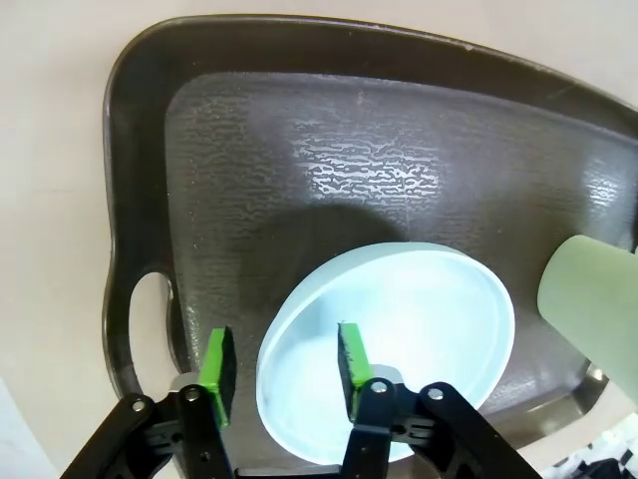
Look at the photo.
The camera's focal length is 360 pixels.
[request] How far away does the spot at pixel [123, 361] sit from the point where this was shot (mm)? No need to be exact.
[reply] Estimated at 141 millimetres.
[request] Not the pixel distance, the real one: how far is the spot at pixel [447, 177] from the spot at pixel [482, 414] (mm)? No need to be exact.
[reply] Just about 199 millimetres.
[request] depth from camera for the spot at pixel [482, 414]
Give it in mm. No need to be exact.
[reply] Close to 248 millimetres.
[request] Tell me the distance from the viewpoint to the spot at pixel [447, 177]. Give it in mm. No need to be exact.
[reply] The spot at pixel [447, 177] sits about 170 millimetres away.
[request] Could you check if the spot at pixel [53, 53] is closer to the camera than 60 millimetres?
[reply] no
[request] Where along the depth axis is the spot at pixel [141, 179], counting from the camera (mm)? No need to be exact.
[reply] Its depth is about 135 millimetres.
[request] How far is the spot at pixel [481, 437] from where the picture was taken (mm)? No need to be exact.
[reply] I'd estimate 82 millimetres.
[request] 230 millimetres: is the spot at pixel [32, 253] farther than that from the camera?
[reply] no
